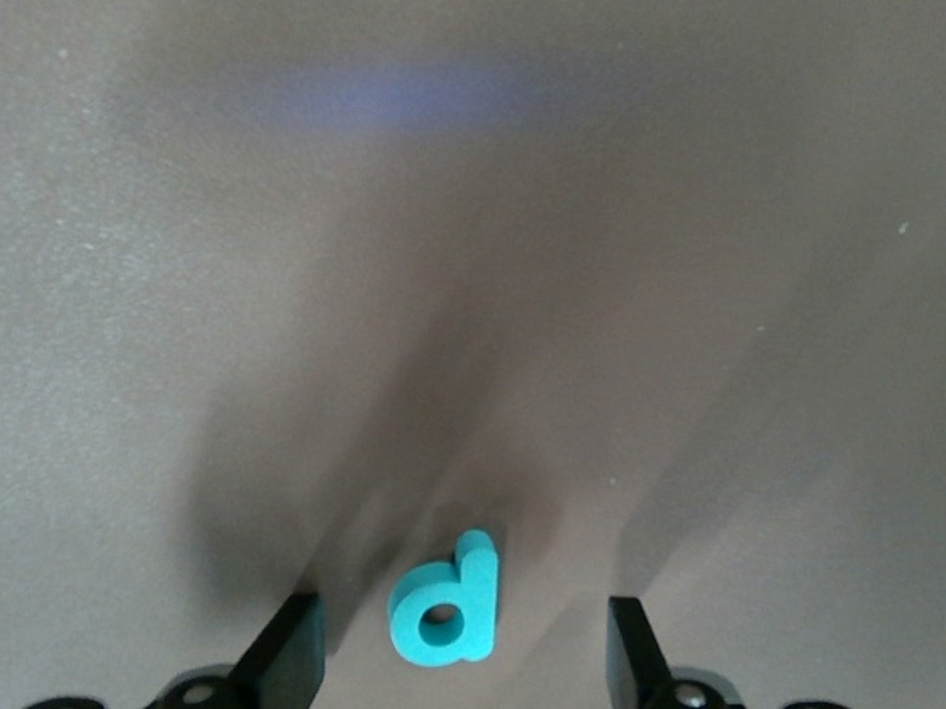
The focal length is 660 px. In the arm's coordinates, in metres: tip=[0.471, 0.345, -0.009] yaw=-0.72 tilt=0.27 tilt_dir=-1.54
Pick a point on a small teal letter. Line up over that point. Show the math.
Small teal letter: at (461, 587)
Where the gripper would land: (469, 624)
Offset right in the image ≈ -0.003 m
Offset up in the image ≈ 0.019 m
Image right, in the arm's axes = (cos(yaw), sin(yaw)) = (cos(-0.72), sin(-0.72)) = (0.752, -0.659)
Image up, in the arm's axes = (-sin(yaw), cos(yaw)) = (0.659, 0.752)
Move = offset right × image right + offset up × image up = -0.003 × (0.752, -0.659) + 0.019 × (0.659, 0.752) = (0.010, 0.016) m
Goal = tip + move = (0.471, 0.345) + (0.010, 0.016) = (0.481, 0.361) m
Distance to move = √(0.010² + 0.016²) = 0.019 m
Lined up before the move (within 0.02 m)? 0.019 < 0.02, so yes
